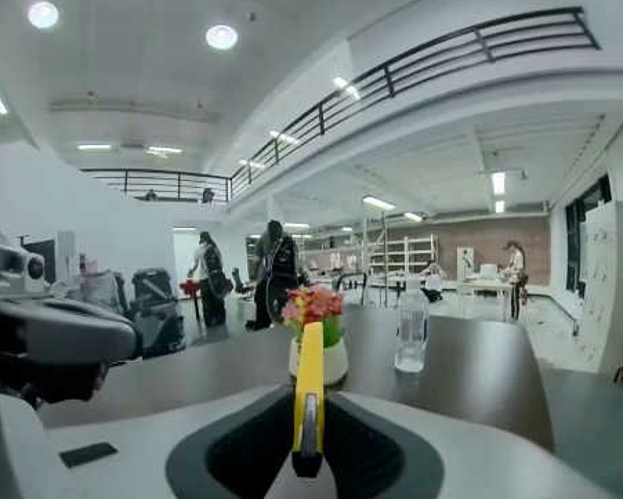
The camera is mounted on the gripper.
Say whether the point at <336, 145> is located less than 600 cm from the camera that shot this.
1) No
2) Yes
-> 2
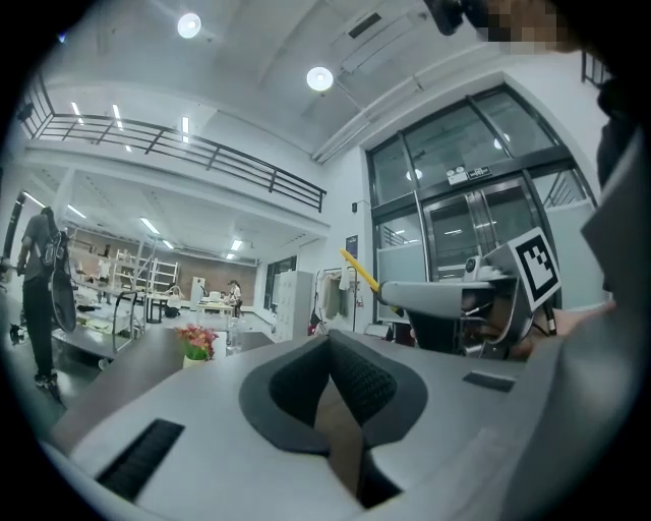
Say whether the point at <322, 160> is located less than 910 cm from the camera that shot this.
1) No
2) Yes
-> 2
